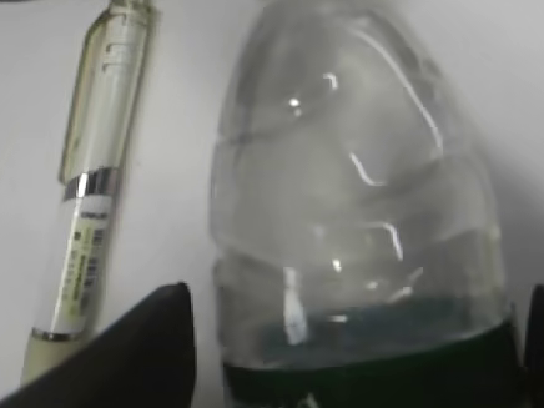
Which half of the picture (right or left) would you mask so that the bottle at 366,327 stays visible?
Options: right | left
left
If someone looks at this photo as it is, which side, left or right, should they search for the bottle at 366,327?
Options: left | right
right
